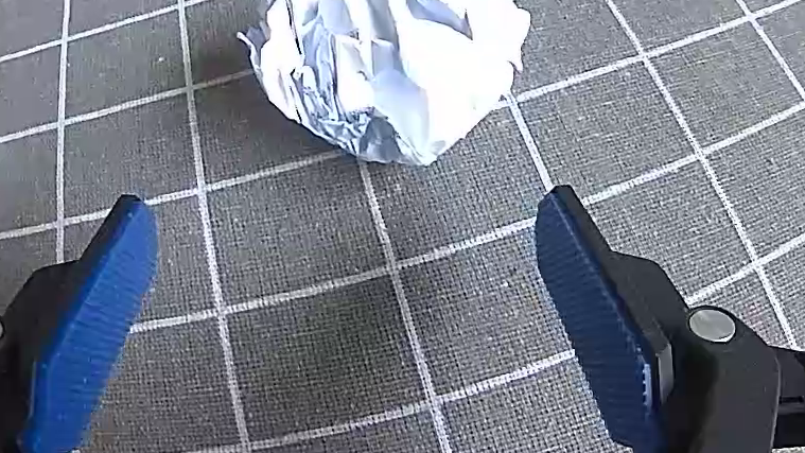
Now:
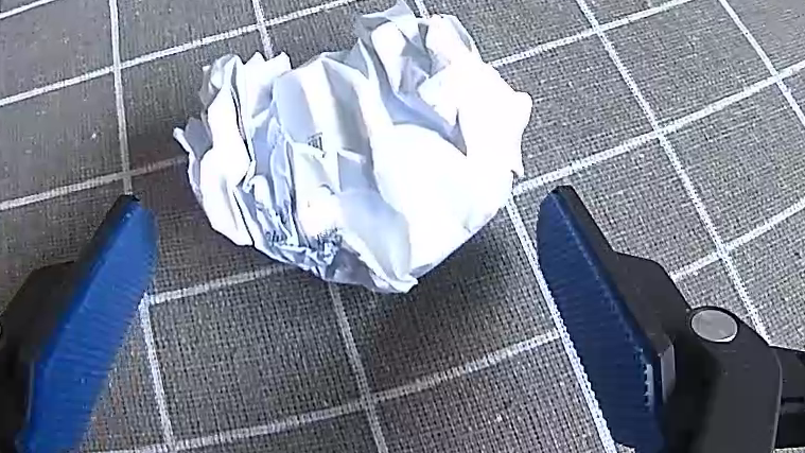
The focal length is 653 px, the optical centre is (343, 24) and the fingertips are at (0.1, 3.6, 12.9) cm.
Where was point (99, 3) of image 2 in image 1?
out of view
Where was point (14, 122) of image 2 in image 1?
[88, 52]
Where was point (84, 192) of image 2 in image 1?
[152, 103]
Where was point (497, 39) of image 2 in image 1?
out of view
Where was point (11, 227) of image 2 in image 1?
[84, 136]
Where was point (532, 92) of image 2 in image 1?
[533, 17]
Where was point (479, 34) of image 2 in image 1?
out of view
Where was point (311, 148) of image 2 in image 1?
[350, 38]
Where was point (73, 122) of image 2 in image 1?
[142, 49]
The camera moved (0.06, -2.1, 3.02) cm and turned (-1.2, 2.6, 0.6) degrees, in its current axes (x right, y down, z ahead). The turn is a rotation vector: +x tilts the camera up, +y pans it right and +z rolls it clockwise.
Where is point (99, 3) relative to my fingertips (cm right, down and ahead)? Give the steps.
Same point in image 1: out of view, so can't triangulate
Estimated depth ~ 18.2 cm
Right of the camera ~ -7.2 cm
Down from the camera ~ -0.6 cm
Offset = (right, down, depth) - fingertips = (-7.2, -0.6, 18.2) - (0.1, 3.6, 12.9) = (-7.3, -4.2, 5.3) cm
Between the fingers? no
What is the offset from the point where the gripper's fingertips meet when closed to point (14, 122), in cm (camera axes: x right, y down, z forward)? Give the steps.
Same point in image 1: (88, 52)
Lens distortion: too large to triangulate
Estimated depth ~ 15.9 cm
Right of the camera ~ -8.9 cm
Down from the camera ~ 2.6 cm
Offset = (right, down, depth) - fingertips = (-8.9, 2.6, 15.9) - (0.1, 3.6, 12.9) = (-9.0, -1.0, 3.0) cm
Between the fingers? no
